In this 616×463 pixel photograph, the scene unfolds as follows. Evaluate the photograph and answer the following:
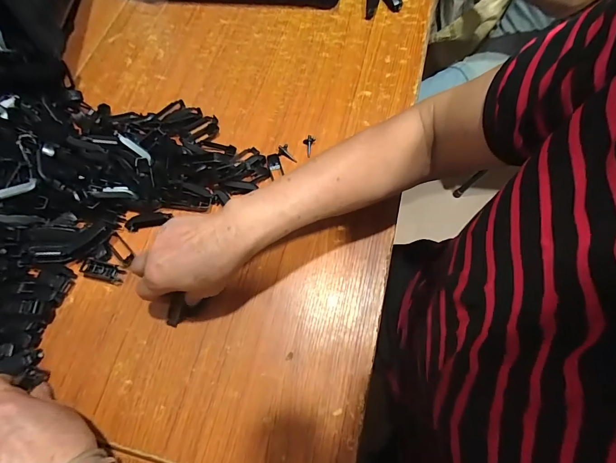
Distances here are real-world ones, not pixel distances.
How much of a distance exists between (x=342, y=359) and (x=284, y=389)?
66 mm

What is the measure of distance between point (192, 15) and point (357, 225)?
1.460 ft

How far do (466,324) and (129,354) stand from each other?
33.4 centimetres

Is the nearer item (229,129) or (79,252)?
(79,252)

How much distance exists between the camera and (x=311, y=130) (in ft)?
1.554

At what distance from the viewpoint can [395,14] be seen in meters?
0.550

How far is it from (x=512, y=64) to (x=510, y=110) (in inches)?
1.30

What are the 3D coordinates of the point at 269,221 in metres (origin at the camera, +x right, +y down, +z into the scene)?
(-0.034, -0.009, 0.314)

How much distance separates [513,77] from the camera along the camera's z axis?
0.263 meters

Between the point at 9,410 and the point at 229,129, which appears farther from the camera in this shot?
the point at 229,129

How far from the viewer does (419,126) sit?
324 millimetres

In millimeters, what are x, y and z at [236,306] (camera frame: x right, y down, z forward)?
(-80, 84, 392)

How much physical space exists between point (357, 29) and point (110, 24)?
0.396 metres

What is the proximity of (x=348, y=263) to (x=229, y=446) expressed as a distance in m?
0.221

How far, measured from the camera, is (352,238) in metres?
0.422

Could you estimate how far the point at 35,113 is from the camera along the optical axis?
1.493ft

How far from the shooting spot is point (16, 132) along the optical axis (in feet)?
1.445

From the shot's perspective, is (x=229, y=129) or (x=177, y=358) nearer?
(x=177, y=358)

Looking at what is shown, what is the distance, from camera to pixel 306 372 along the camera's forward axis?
1.197 feet

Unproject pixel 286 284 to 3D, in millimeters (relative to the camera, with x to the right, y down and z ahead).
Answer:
(-24, 60, 398)

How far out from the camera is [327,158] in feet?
1.105

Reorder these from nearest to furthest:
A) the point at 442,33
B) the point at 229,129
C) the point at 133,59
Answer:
1. the point at 229,129
2. the point at 133,59
3. the point at 442,33

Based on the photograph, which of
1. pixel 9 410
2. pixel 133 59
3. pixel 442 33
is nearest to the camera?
pixel 9 410
